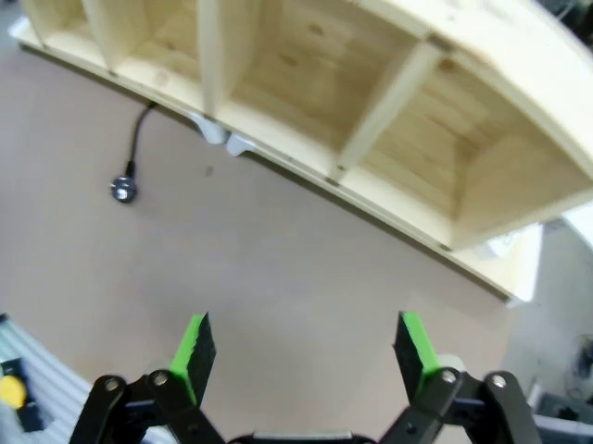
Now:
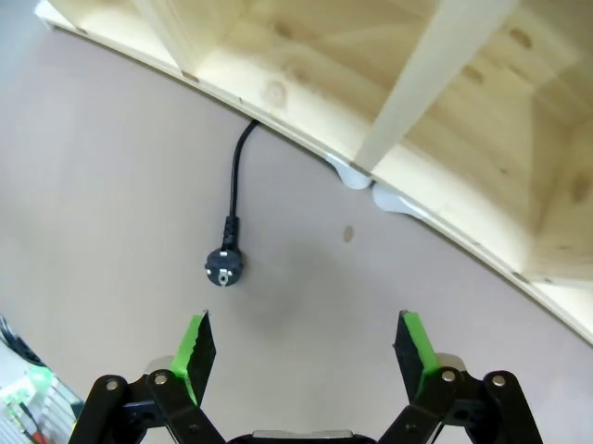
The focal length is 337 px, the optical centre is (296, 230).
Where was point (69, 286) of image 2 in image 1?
[12, 224]
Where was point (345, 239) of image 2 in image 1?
[207, 174]
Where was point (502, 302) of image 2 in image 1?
[335, 218]
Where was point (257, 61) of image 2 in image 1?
[152, 63]
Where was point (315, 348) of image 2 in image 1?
[186, 251]
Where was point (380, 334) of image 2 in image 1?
[234, 239]
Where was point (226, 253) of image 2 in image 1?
[126, 179]
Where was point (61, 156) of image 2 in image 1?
[18, 134]
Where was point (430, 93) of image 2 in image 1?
[211, 39]
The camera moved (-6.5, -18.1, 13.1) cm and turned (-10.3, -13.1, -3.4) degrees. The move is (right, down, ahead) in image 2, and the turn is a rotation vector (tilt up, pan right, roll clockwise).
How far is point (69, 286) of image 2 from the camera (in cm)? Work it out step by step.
Same point in image 1: (12, 224)
Lens distortion: too large to triangulate
Depth ≈ 34.4 cm
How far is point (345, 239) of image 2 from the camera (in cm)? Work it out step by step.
Same point in image 1: (207, 174)
Lens distortion: small
Without the rotation = (207, 174) rotated by (10.3, 13.1, 3.4) degrees = (289, 109)
Disparity in y = 109 − 239 = -130 px
Pixels from centre = 109 − 230 = -121 px
Depth = (focal length × move down − pixels from centre × move ahead) / disparity = (337 × (-18.1) − (-121) × 13.1) / (-130) = (-6099.7 − (-1585.1)) / (-130) = -4514.6 / (-130) = 34.7 cm
